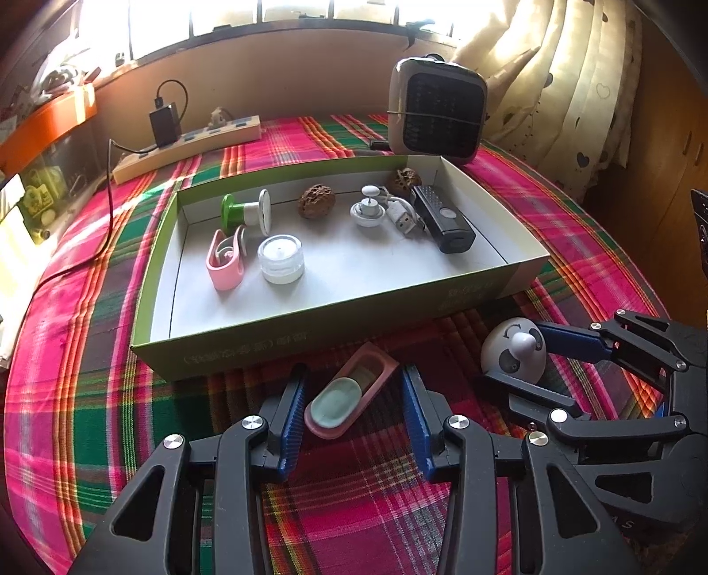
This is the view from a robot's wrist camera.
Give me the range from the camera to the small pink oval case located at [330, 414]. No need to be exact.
0.10 metres
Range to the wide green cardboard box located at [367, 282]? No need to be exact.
0.17 metres
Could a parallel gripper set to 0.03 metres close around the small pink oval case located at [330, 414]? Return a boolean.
True
